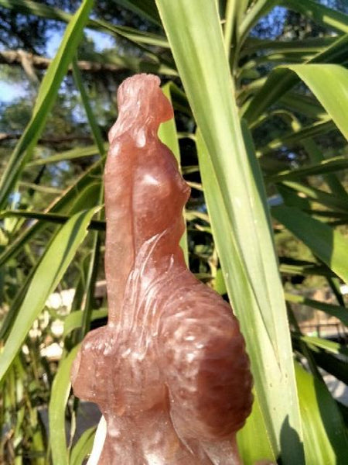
- Checking: how far is the pink translucent stone from my camera right now? [m] A rough figure will do. Reply in plain English.
- The pink translucent stone has a depth from the camera of 0.38 m.
- Checking: how far is point column 160, row 232 from my camera right now? [m] A rough figure will do. Reply in plain English.
- Point column 160, row 232 has a depth from the camera of 0.40 m.
- Checking: how far is point column 217, row 127 from my camera right now? [m] A rough figure will do. Reply in plain English.
- Point column 217, row 127 has a depth from the camera of 0.46 m.
- Checking: how far is point column 153, row 190 from my camera right now? [m] A rough figure will do. Reply in plain English.
- Point column 153, row 190 has a depth from the camera of 0.40 m.
- Checking: how far is point column 156, row 203 from my camera right now? [m] A rough figure will do. Reply in plain English.
- Point column 156, row 203 has a depth from the camera of 0.40 m.
- Give the 3D distance separating point column 217, row 127 and the pink translucent stone near column 158, row 313. [m] A rough figure will do. Reply in plain English.
- Taking depth into account, point column 217, row 127 and the pink translucent stone near column 158, row 313 are 0.12 m apart.
